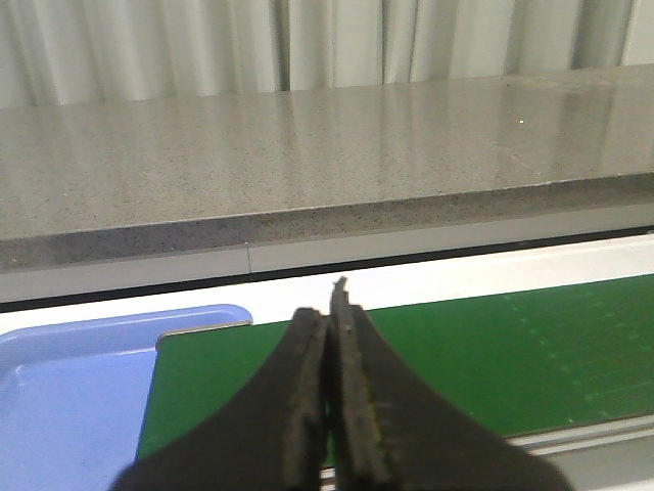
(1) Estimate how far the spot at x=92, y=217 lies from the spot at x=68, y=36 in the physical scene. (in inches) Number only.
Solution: 26
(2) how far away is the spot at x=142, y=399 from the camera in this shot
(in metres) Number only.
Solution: 0.46
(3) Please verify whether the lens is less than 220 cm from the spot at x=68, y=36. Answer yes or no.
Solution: Yes.
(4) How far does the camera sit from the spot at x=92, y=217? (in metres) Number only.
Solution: 0.59
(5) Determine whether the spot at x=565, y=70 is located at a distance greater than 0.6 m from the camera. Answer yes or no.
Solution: Yes.
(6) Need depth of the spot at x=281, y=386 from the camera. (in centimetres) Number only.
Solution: 8
